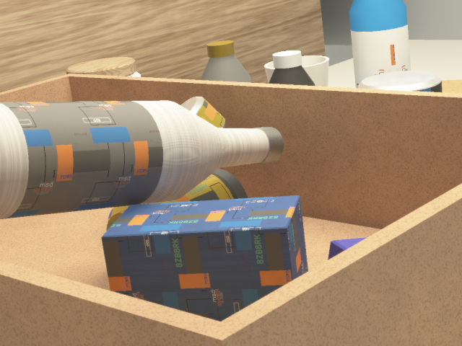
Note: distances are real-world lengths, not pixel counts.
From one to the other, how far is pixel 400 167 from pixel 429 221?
0.298m

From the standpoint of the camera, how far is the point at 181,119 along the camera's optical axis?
0.708 meters

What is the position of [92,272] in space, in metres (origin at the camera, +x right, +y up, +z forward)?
(-0.114, -0.082, 0.803)

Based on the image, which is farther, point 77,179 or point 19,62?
point 19,62

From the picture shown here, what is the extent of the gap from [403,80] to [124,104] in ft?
0.941

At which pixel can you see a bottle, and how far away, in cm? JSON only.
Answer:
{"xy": [114, 154], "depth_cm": 65.5}

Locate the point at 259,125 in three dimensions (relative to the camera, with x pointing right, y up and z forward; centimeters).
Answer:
(2.6, 4.3, 87.6)

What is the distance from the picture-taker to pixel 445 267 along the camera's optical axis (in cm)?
50.7

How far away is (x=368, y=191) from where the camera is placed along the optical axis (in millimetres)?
814

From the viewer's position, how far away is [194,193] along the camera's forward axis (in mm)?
783

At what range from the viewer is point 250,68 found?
171.2cm

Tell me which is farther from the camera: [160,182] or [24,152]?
[160,182]

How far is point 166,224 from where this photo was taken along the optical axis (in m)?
0.649

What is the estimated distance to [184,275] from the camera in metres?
0.639

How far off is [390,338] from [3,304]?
7.62 inches

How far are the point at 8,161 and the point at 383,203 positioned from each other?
33.7cm

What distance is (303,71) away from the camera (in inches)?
40.26

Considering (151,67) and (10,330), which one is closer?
(10,330)
